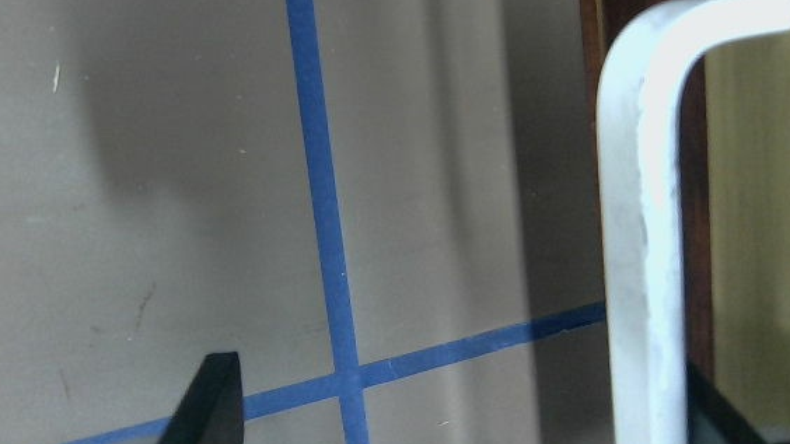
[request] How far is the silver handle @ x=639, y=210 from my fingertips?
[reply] Approximately 0.065 m.
